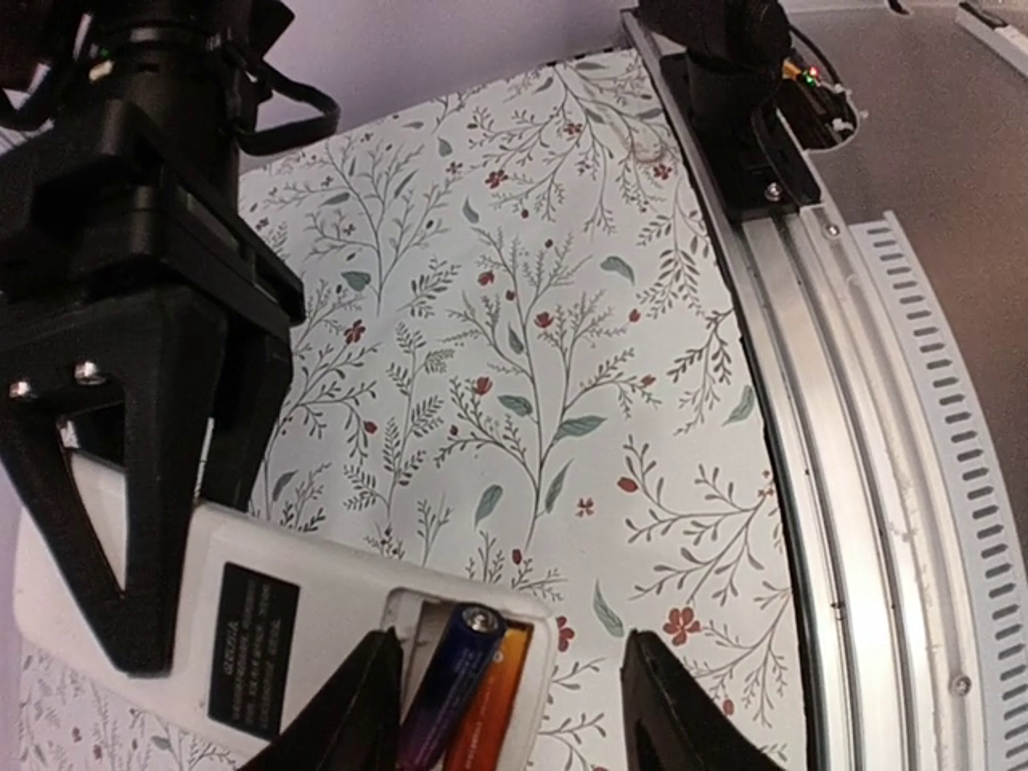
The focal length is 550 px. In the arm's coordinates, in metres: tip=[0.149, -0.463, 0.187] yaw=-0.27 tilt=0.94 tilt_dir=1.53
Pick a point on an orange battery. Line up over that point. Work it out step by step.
Orange battery: pixel (476, 746)
Spot straight below the gripper: (510, 661)
Error right in the picture ≈ -0.006 m
Error up in the picture ≈ -0.016 m
Picture right, in the arm's axes = (cos(yaw), sin(yaw)) = (cos(-0.27), sin(-0.27)) = (0.964, -0.267)
Picture up, in the arm's axes = (-sin(yaw), cos(yaw)) = (0.267, 0.964)
Move = error right · picture right + error up · picture up = -0.006 · (0.964, -0.267) + (-0.016) · (0.267, 0.964) = (-0.010, -0.014) m
Target = tip + move = (0.149, -0.463) + (-0.010, -0.014) = (0.139, -0.477) m
Length of the move = √((-0.010)² + (-0.014)²) = 0.017 m
Lined up before the move (within 0.02 m)? 0.017 < 0.02, so yes
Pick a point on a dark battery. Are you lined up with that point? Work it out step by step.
Dark battery: pixel (476, 630)
Spot straight below the gripper: (510, 661)
Error right in the picture ≈ -0.004 m
Error up in the picture ≈ 0.006 m
Picture right, in the arm's axes = (cos(yaw), sin(yaw)) = (cos(-0.27), sin(-0.27)) = (0.964, -0.267)
Picture up, in the arm's axes = (-sin(yaw), cos(yaw)) = (0.267, 0.964)
Move = error right · picture right + error up · picture up = -0.004 · (0.964, -0.267) + 0.006 · (0.267, 0.964) = (-0.002, 0.007) m
Target = tip + move = (0.149, -0.463) + (-0.002, 0.007) = (0.147, -0.456) m
Length of the move = √((-0.002)² + 0.007²) = 0.007 m
Lined up (within 0.02 m)? 0.007 < 0.02, so yes
